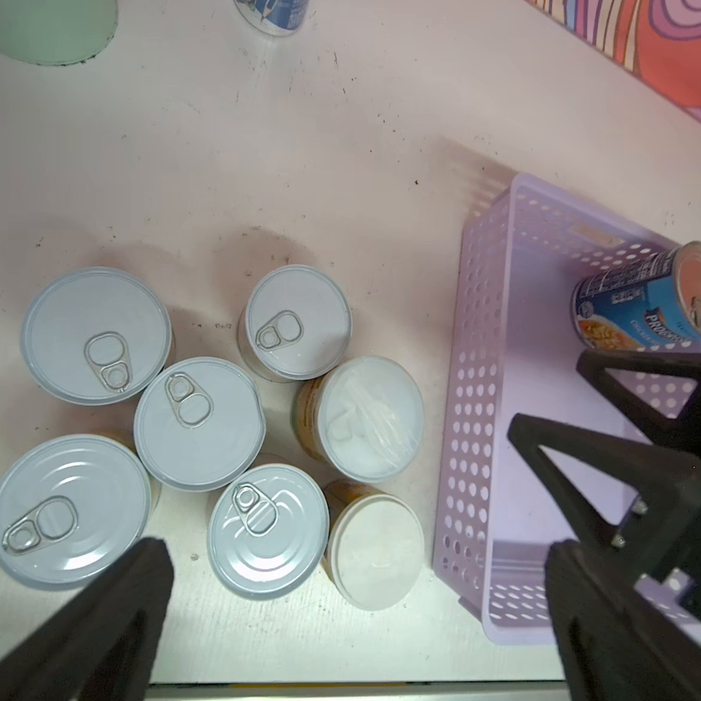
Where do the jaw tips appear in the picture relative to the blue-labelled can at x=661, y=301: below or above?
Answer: In the picture, the jaw tips are below the blue-labelled can at x=661, y=301.
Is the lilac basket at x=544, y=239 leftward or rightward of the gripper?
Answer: Right, I think.
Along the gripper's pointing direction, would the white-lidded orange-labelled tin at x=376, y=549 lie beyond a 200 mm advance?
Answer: no
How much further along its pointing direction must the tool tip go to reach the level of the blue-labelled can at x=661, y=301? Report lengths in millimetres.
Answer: Close to 277 mm.
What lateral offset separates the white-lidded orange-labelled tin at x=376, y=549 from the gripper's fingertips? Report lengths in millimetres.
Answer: Looks like 14 mm to the right.
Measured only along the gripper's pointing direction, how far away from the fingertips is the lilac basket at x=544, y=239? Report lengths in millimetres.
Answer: Looks like 354 mm.
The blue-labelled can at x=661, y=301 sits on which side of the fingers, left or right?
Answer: From what I can see, right.
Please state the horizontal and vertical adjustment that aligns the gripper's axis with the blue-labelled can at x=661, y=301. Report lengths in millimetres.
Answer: Shift 279 mm to the right and 53 mm down.
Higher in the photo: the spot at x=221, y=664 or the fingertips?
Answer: In the photo, the fingertips appear higher than the spot at x=221, y=664.
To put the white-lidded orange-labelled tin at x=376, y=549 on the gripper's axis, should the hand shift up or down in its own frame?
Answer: Move down.
